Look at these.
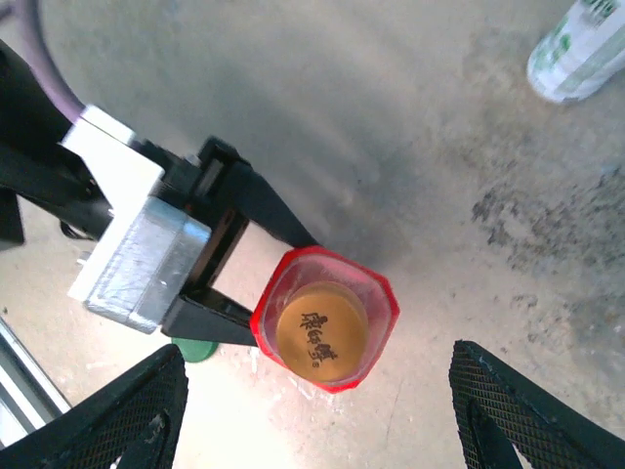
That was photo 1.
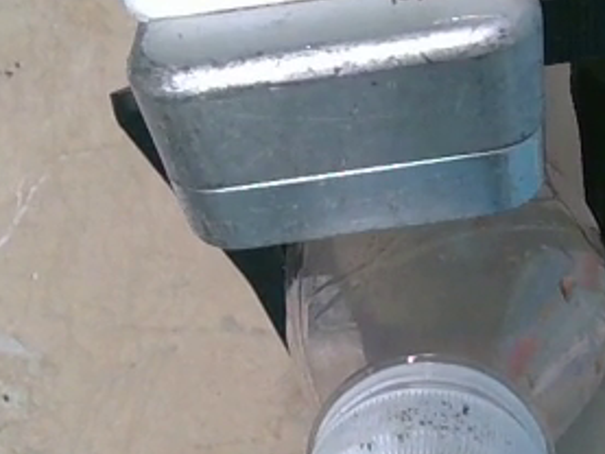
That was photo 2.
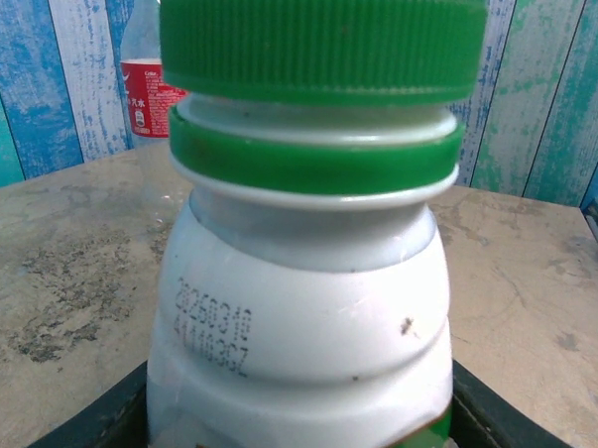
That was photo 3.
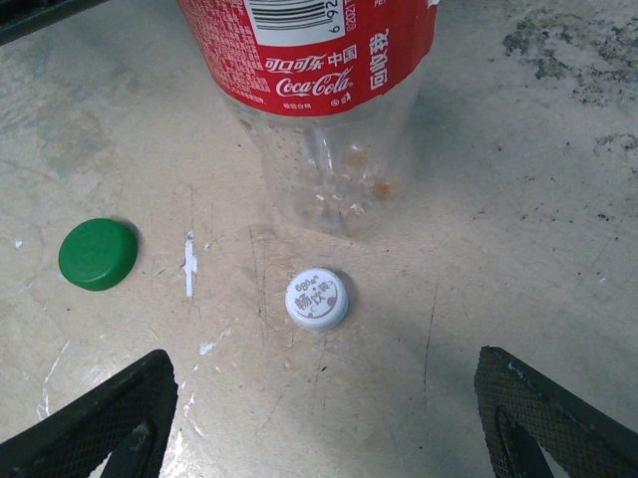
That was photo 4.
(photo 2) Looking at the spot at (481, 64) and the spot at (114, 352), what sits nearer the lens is the spot at (481, 64).
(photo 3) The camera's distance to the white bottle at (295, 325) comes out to 2 inches.
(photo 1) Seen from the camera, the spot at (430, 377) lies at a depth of 13 inches.
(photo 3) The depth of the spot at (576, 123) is 22 inches.
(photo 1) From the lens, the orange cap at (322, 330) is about 5 inches away.
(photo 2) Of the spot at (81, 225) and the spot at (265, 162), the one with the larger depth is the spot at (81, 225).
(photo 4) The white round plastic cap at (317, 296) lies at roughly 7 inches from the camera.
